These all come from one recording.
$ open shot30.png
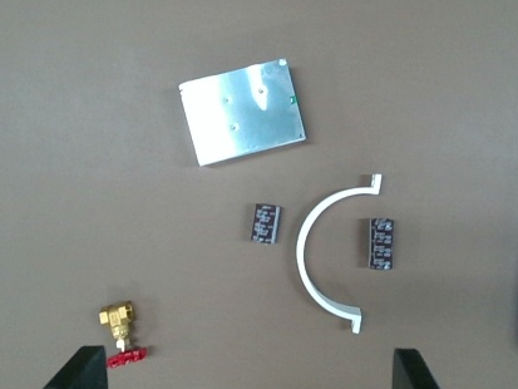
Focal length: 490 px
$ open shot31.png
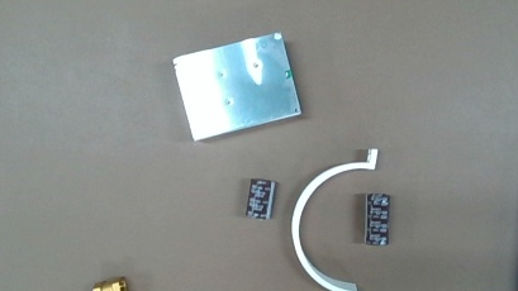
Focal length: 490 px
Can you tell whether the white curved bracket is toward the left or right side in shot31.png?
Right.

